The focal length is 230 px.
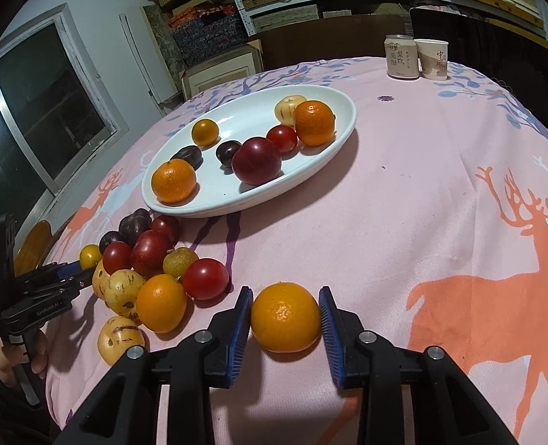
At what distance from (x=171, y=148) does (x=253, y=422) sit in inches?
12.95

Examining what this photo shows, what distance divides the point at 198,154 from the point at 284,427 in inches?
10.95

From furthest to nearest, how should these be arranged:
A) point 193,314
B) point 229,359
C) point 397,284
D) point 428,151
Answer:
point 428,151 > point 193,314 > point 397,284 > point 229,359

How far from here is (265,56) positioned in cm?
112.9

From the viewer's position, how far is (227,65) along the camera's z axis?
1203 millimetres

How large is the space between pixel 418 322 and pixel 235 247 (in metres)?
0.137

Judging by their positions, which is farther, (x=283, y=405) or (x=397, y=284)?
(x=397, y=284)

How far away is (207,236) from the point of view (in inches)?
7.69

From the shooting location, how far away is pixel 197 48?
4.165ft

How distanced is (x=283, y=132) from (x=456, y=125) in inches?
8.09

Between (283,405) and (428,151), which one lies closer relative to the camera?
(283,405)

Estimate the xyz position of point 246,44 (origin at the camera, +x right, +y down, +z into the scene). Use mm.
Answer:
(-178, -1067, 1088)

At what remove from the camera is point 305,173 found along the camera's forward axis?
164mm

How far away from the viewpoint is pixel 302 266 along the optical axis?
0.478 feet

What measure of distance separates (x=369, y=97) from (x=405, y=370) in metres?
0.352

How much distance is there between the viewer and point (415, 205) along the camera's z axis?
0.474ft

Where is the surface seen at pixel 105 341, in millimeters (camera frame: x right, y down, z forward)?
(-123, 82, 118)

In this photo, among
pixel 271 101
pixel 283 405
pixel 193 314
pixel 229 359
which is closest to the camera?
pixel 229 359

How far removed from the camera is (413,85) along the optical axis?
0.992 feet

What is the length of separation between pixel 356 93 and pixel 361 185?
238 millimetres

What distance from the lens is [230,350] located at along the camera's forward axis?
2.88 inches

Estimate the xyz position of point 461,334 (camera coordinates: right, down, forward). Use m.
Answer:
(0.100, 0.059, 0.083)
